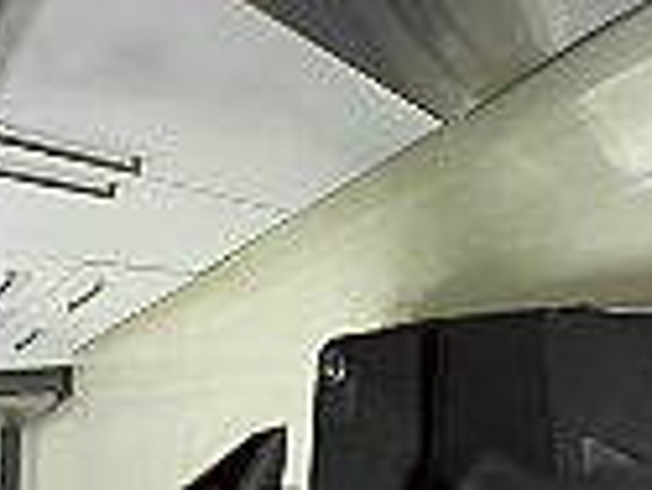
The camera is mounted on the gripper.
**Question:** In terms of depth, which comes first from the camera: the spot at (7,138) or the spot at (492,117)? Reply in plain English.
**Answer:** Of the spot at (7,138) and the spot at (492,117), the camera is closer to the spot at (7,138).

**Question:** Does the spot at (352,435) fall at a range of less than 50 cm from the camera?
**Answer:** No

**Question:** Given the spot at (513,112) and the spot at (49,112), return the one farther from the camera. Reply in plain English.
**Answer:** Comparing the spot at (49,112) and the spot at (513,112), the more distant object is the spot at (513,112).

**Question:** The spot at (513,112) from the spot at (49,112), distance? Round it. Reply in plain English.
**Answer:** In the real scene, the spot at (513,112) and the spot at (49,112) are separated by 84 cm, point to point.

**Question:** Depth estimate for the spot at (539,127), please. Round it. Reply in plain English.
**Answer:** The spot at (539,127) sits 91 cm from the camera.

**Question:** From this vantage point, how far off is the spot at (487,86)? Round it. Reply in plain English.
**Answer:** In this image, the depth of the spot at (487,86) is roughly 86 cm.

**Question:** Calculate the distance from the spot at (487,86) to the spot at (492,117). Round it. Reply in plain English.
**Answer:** The spot at (487,86) and the spot at (492,117) sit about 14 cm from each other.

